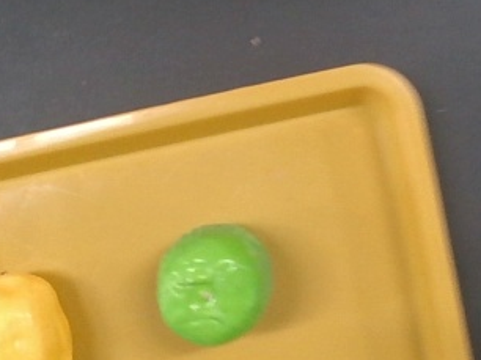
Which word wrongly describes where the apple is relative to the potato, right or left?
Left.
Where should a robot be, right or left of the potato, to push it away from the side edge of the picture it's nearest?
Left.
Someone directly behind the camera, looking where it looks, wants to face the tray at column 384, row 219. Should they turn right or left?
Right.
